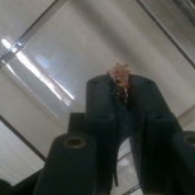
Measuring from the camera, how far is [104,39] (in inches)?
7.16

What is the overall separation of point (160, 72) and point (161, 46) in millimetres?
18

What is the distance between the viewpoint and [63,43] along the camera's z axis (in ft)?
0.602

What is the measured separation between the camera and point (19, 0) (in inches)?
6.89

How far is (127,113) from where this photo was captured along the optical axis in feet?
0.331

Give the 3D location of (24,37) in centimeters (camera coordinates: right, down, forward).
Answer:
(-4.9, -4.1, 18.3)

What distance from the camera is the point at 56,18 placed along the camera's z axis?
17.8 cm

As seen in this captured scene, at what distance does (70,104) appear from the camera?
0.198 metres

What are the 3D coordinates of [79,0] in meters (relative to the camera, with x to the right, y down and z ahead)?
(-0.012, -0.063, 0.174)

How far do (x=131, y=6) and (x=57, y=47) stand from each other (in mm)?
55

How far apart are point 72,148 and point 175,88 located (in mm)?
136

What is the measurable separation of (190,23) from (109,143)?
0.125 metres

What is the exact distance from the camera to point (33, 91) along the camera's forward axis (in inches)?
7.71

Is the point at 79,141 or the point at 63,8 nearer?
the point at 79,141

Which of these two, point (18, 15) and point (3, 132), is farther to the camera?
point (3, 132)

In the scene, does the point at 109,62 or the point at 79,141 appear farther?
the point at 109,62

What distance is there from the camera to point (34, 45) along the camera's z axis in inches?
7.26
